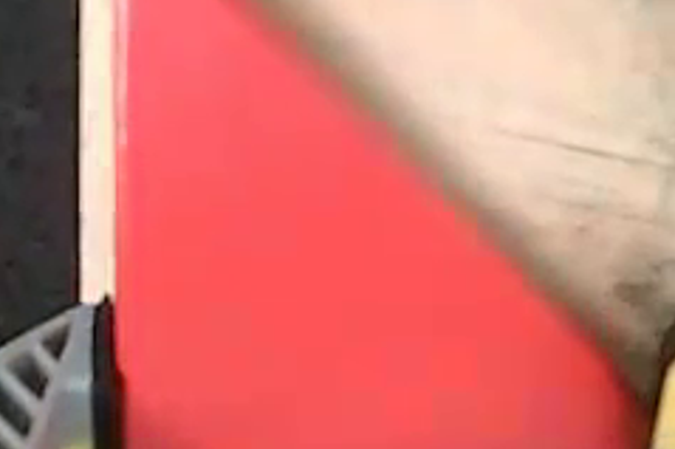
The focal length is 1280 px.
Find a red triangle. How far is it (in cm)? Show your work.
Position in the image: (360, 405)
Endpoints: (117, 343), (588, 340)
Span in pixels = √((588 − 117)² + (343 − 340)²) = 471 px
Physical span ≈ 4.2 cm
Distance = focal length × physical span ÷ span in pixels = 1280 × 4.2 ÷ 471 = 11.4 cm
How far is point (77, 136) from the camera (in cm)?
12.3
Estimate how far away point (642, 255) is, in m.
0.116
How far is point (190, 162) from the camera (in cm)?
10.4
